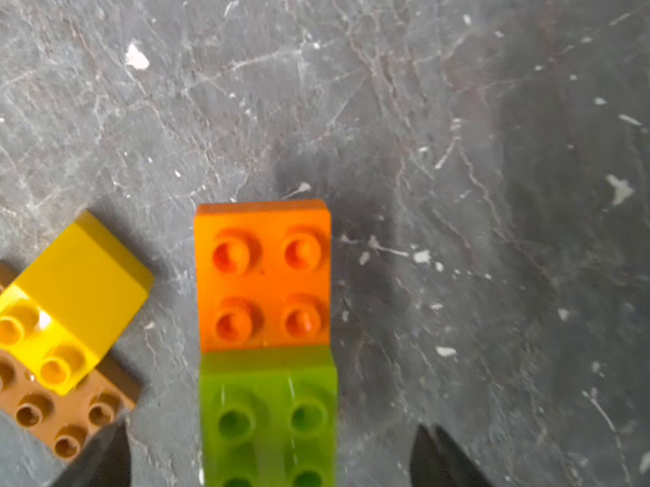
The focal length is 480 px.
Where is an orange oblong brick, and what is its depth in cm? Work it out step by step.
Position in the image: (263, 246)
Edge pixels: (196, 278), (330, 272)
Size in pixels = sqrt((330 - 196)^2 + (278 - 272)^2) = 134 px
Physical size ≈ 3.1 cm
Depth = focal length * physical size / size in pixels = 480 * 3.1 / 134 = 11.1 cm
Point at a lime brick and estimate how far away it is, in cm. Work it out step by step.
Position in the image: (268, 391)
Edge pixels: (204, 473), (334, 473)
Size in pixels = 334 - 204 = 130 px
Physical size ≈ 2.9 cm
Depth = focal length * physical size / size in pixels = 480 * 2.9 / 130 = 10.7 cm
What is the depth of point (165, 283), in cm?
16.1
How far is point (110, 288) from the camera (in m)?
0.142
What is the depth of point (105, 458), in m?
0.081
